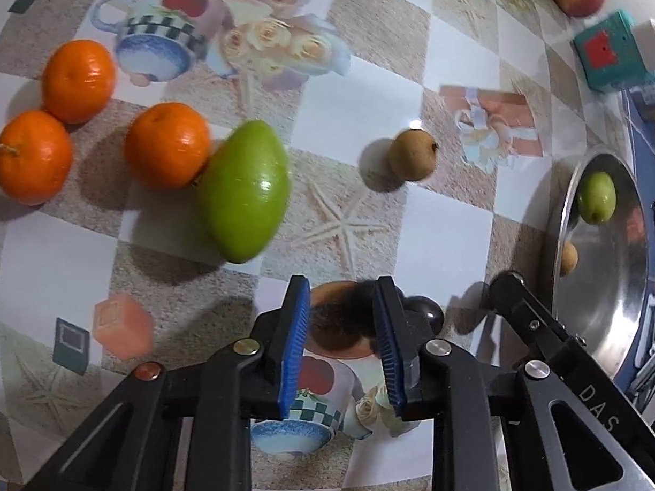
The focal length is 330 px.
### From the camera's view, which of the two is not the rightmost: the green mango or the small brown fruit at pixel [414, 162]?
The green mango

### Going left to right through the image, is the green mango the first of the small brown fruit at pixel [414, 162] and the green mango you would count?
Yes

